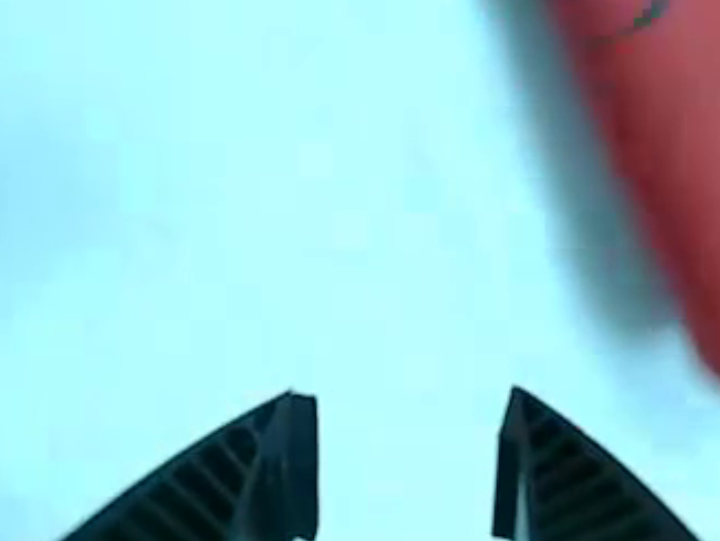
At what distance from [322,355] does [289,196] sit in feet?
0.123

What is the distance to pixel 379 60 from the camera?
216 millimetres

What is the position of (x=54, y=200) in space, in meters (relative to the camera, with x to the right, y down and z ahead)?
(-0.069, -0.016, 0.227)

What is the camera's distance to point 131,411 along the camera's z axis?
9.30 inches

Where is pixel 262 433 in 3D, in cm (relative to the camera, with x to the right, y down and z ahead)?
(-1.2, 2.0, 12.2)

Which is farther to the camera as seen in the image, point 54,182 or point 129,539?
point 54,182

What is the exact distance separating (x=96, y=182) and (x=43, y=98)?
0.84 inches

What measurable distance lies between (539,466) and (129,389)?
0.470ft

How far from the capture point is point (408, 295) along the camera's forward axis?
226 mm

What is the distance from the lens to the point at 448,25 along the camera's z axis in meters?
0.214

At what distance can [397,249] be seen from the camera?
224 millimetres

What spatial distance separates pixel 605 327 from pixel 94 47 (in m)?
0.129

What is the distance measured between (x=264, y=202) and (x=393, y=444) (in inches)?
2.51

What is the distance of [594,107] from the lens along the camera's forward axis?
0.214 meters

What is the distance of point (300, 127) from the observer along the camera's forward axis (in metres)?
0.220

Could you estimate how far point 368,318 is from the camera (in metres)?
0.228

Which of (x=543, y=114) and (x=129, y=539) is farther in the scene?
(x=543, y=114)

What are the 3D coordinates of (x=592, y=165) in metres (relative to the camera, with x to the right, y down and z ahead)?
(0.051, -0.023, 0.218)

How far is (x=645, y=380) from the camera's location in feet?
0.744

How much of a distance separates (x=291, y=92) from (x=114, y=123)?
40 millimetres

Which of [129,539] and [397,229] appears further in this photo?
[397,229]
